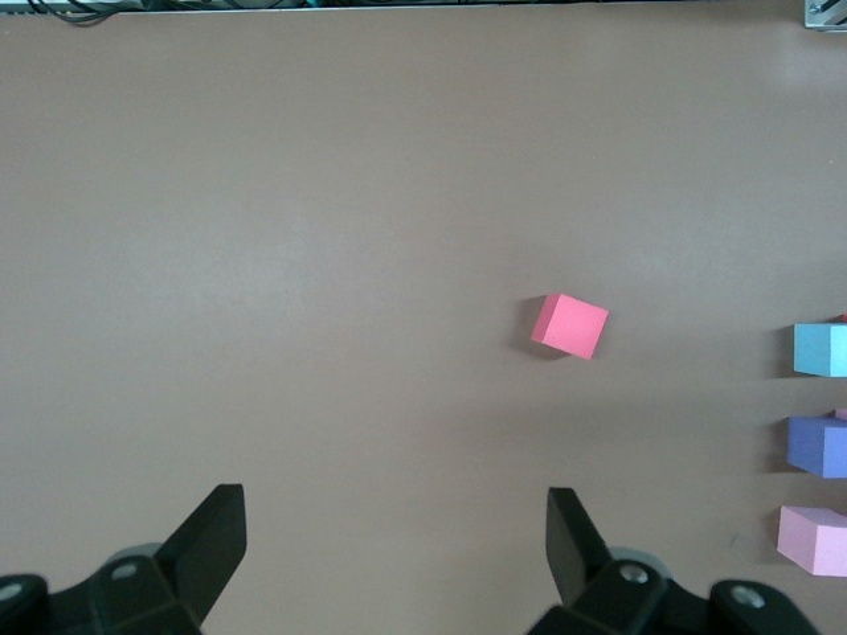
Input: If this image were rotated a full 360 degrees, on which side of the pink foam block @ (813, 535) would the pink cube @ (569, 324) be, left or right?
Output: left
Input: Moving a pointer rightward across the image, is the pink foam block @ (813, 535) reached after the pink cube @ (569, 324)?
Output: yes
